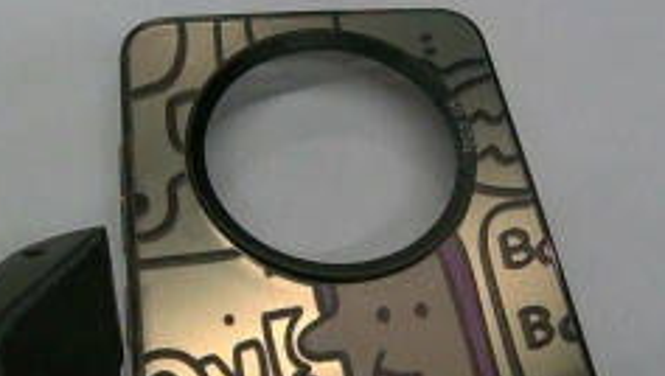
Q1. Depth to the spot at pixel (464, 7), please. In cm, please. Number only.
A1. 15.8

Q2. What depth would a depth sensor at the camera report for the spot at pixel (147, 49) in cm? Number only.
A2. 12.8

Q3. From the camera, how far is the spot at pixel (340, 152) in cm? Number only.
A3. 13.4

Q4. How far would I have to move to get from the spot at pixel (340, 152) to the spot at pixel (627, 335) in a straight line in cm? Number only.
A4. 7.1

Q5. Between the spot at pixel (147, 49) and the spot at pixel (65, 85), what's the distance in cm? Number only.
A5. 2.1

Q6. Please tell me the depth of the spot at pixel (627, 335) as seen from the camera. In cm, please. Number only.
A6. 12.0

